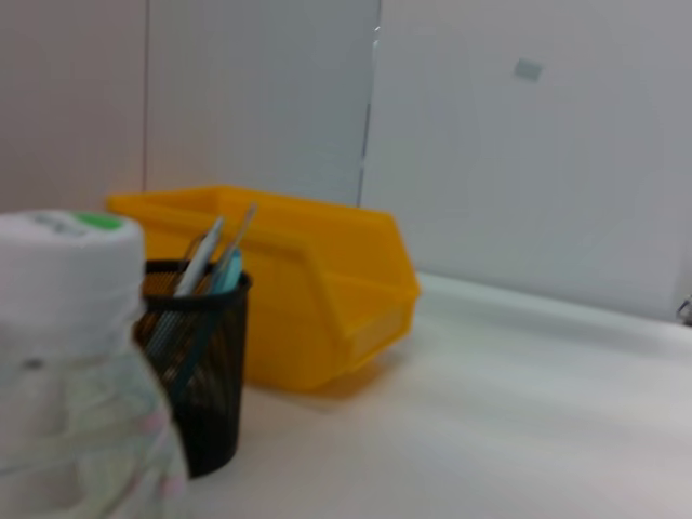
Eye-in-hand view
What's the z-distance of point (423, 177) from the camera?
About 859 mm.
If I'm looking through this camera, how far away is point (66, 358)?
About 130 mm.
Can you tell how far point (500, 115) is from the camera?
About 806 mm.
